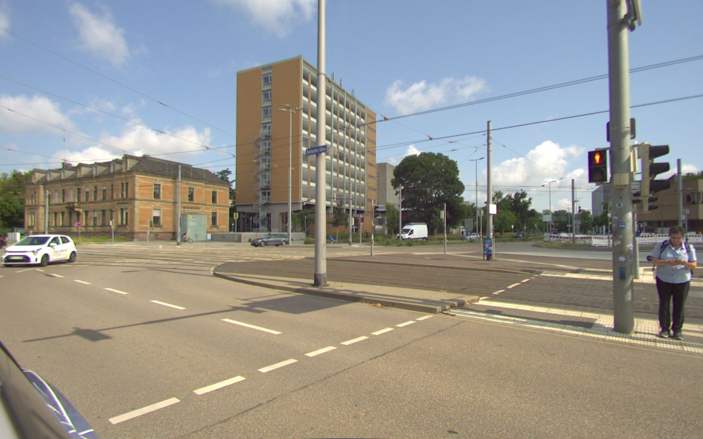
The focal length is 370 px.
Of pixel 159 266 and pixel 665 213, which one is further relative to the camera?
pixel 665 213

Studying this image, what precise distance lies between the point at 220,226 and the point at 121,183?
18481 mm

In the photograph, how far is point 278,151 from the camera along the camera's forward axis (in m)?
79.3

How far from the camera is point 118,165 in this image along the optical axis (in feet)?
199

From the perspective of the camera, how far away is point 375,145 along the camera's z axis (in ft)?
30.9

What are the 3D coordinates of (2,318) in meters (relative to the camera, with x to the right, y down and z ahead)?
(-6.04, 1.71, 6.42)

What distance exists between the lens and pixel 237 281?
11.8 meters

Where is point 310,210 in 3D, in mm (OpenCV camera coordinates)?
(-7305, -1517, 75077)

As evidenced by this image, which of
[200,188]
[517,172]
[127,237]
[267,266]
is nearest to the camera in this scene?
[267,266]

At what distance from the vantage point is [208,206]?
225 feet

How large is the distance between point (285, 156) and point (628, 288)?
7251 cm

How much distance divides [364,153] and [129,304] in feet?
20.8

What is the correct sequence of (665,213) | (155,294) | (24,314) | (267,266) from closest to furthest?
(24,314), (155,294), (267,266), (665,213)

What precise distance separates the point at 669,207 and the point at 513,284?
5144cm

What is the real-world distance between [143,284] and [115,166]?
6064 centimetres

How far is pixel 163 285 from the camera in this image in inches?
424

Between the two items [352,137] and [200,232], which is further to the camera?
[200,232]

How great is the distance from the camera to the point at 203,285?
422 inches

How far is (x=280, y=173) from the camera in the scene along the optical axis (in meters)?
78.9

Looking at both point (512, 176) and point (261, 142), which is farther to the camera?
point (261, 142)

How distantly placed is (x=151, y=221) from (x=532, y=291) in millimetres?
60216

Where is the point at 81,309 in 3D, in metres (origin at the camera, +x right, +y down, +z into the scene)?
(-5.20, 1.74, 7.18)

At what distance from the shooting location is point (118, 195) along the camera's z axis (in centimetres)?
5911
